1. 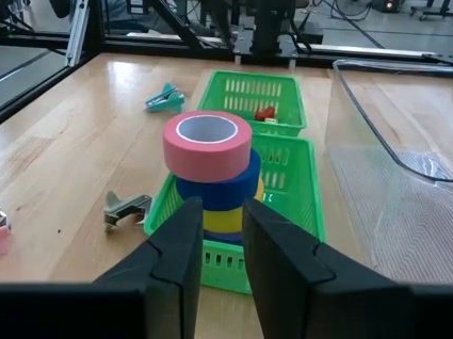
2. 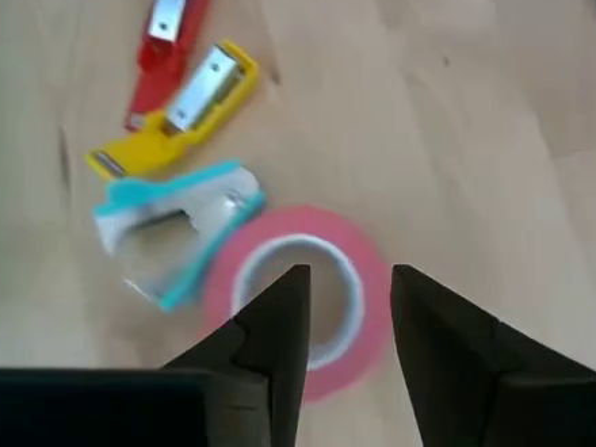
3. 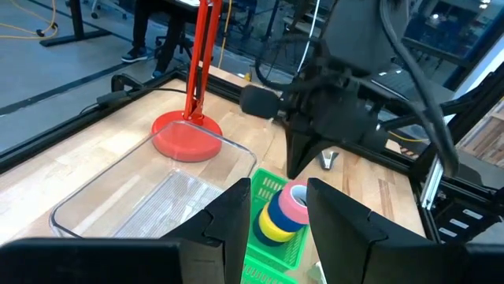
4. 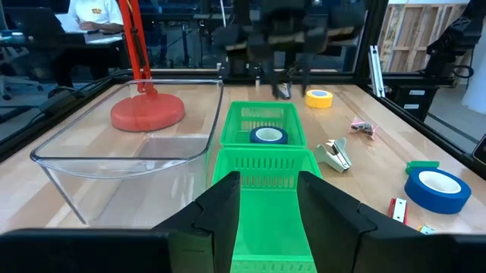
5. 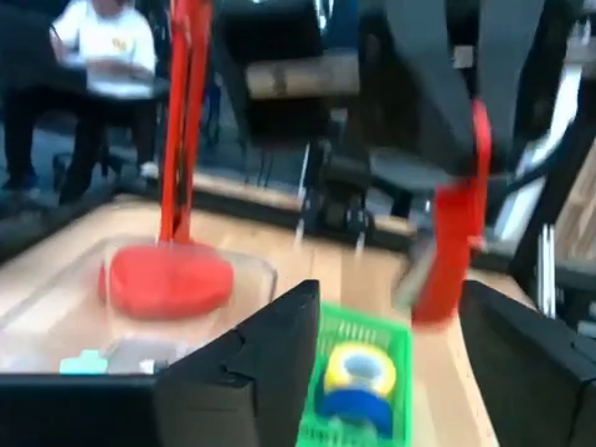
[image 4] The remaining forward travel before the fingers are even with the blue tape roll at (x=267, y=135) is 28.7 cm.
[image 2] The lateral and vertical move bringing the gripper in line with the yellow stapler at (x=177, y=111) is 6.1 cm left and 3.3 cm up.
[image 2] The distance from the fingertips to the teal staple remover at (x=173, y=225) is 9.0 cm.
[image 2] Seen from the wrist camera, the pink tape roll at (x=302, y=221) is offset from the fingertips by 1.3 cm left.
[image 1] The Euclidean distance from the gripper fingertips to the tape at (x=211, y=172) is 11.0 cm.
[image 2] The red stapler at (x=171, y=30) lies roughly 12.6 cm from the fingertips.
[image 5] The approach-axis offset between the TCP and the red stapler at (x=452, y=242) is 0.8 cm.
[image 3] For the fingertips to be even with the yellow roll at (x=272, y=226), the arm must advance 22.2 cm.
